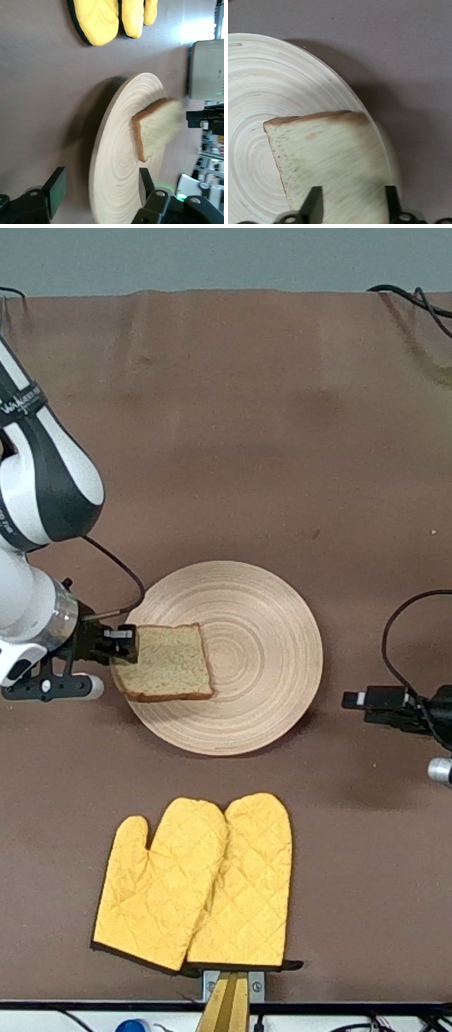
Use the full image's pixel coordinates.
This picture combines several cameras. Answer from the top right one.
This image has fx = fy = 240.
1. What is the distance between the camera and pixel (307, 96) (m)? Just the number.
0.239
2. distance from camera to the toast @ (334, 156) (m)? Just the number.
0.180
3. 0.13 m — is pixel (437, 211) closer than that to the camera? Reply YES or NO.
NO
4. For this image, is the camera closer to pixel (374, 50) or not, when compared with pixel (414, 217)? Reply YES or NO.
NO
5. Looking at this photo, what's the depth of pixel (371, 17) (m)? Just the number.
0.221
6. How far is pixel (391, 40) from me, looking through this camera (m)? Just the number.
0.216
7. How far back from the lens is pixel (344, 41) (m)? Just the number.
0.237
